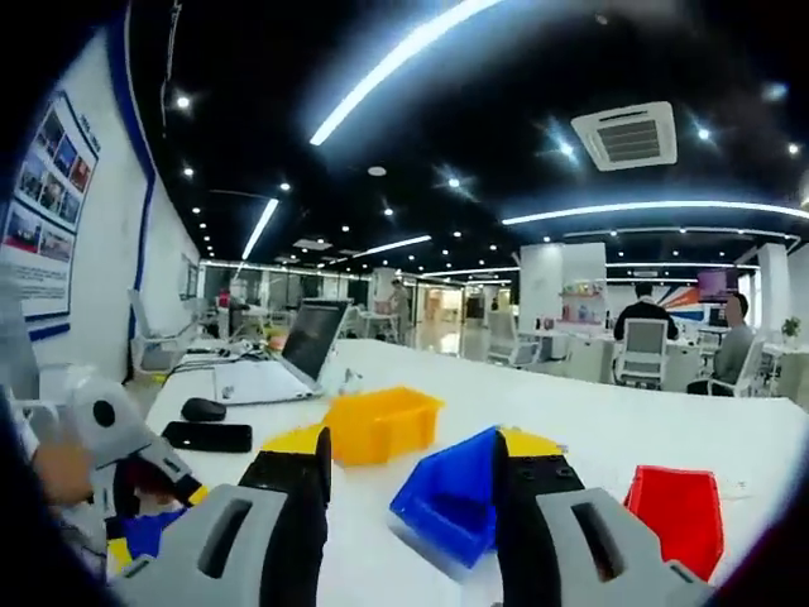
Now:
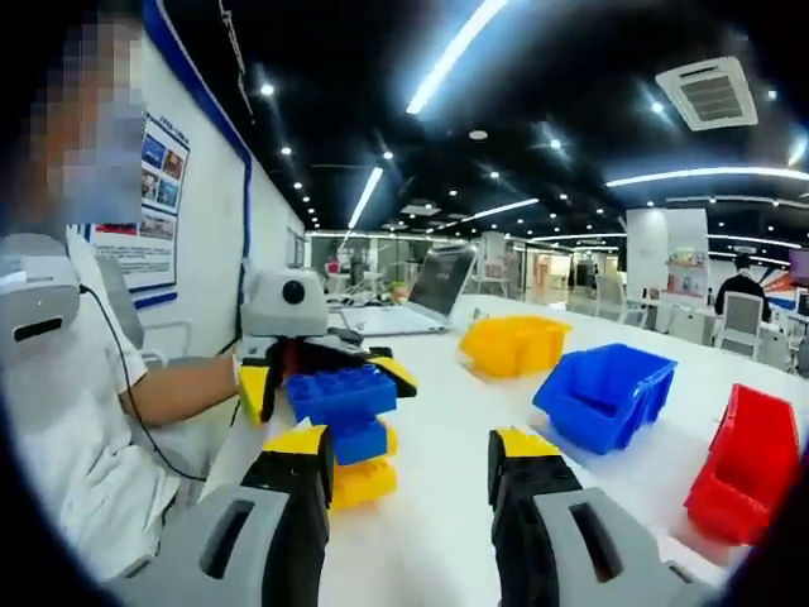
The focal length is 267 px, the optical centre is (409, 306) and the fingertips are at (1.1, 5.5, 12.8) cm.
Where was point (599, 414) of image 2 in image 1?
[464, 530]
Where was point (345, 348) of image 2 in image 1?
[169, 469]
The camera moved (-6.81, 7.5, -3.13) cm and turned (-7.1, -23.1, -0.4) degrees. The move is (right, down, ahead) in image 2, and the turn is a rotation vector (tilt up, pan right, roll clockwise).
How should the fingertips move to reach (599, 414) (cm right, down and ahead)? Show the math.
In image 1: (464, 530)
Lens distortion: too large to triangulate
Depth by eye ≈ 18.7 cm
Right of the camera ≈ 17.7 cm
Down from the camera ≈ 10.1 cm
Offset = (right, down, depth) − fingertips = (17.7, 10.1, 18.7) − (1.1, 5.5, 12.8) = (16.6, 4.6, 5.9) cm
Would closing now pinch that exact spot? no
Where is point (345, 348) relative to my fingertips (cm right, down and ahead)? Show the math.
In image 1: (169, 469)
Lens distortion: too large to triangulate
Depth by eye ≈ 22.4 cm
Right of the camera ≈ -5.5 cm
Down from the camera ≈ 3.7 cm
Offset = (right, down, depth) − fingertips = (-5.5, 3.7, 22.4) − (1.1, 5.5, 12.8) = (-6.6, -1.8, 9.6) cm
Would closing now pinch that exact spot? no
